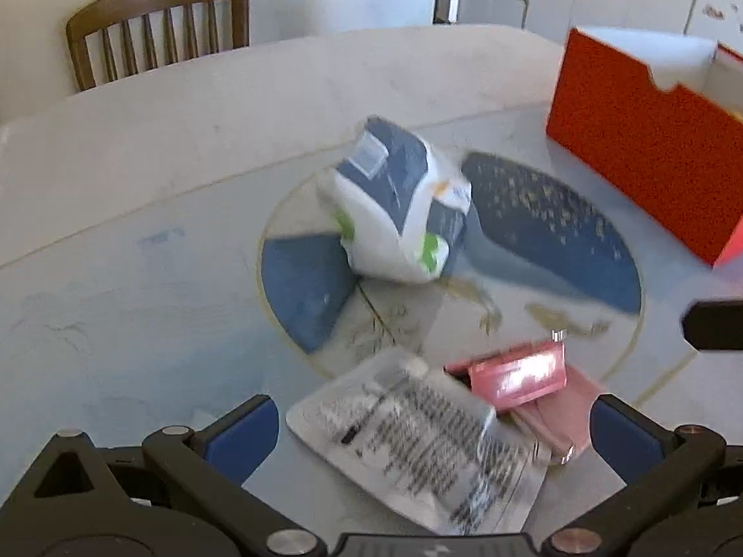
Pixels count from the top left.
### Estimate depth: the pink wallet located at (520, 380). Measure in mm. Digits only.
214

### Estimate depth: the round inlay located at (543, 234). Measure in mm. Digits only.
328

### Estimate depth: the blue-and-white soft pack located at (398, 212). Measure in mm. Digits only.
258

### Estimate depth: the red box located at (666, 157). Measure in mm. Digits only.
330

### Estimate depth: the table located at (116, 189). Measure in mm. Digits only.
318

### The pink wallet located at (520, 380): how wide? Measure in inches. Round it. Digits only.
1

